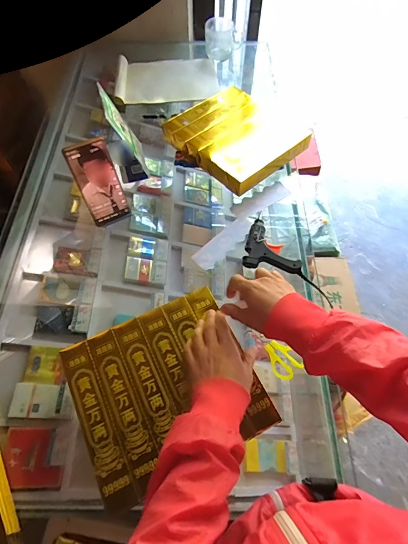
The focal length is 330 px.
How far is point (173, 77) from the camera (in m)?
0.915
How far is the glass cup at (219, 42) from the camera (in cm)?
93.9
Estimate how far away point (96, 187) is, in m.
0.626
